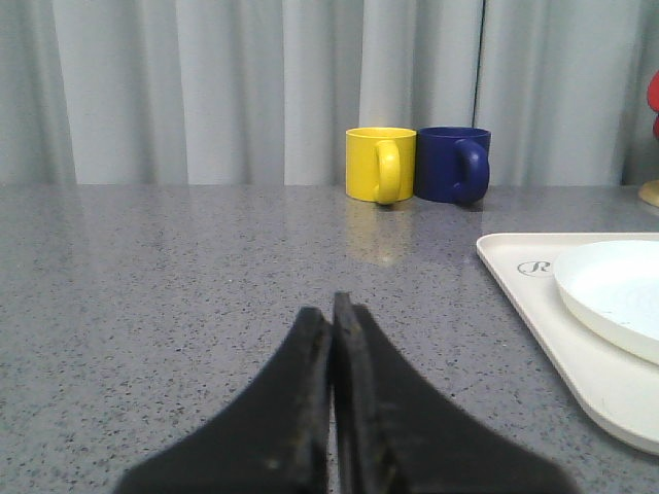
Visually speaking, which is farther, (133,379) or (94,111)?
(94,111)

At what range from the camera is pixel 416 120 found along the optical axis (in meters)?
0.71

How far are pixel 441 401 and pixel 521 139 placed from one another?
67.4 cm

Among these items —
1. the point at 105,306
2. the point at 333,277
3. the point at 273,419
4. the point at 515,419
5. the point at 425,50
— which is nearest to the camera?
the point at 273,419

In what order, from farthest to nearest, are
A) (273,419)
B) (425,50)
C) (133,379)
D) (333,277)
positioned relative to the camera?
(425,50), (333,277), (133,379), (273,419)

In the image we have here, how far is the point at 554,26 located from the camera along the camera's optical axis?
0.65m

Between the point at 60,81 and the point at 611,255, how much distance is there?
0.69 m

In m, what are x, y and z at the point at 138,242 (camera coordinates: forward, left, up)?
(0.494, 0.187, -0.018)

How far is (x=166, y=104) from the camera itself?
0.71 m

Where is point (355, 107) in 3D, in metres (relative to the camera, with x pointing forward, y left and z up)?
(0.697, -0.035, 0.161)

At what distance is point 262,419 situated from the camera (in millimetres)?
71

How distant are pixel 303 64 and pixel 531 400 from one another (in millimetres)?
517

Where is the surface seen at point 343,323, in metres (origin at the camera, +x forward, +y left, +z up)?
(0.109, -0.003, -0.022)

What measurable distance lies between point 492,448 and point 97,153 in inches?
29.35

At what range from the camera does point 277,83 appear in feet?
2.27

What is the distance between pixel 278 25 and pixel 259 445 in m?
0.67

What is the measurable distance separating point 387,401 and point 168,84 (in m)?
0.70

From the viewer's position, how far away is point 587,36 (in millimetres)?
638

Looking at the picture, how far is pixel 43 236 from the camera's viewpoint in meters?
0.51

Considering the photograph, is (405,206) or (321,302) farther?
(405,206)

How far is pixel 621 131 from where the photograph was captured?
67.3 cm

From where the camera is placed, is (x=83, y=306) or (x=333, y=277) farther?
(x=333, y=277)

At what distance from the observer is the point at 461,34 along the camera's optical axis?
0.64 metres
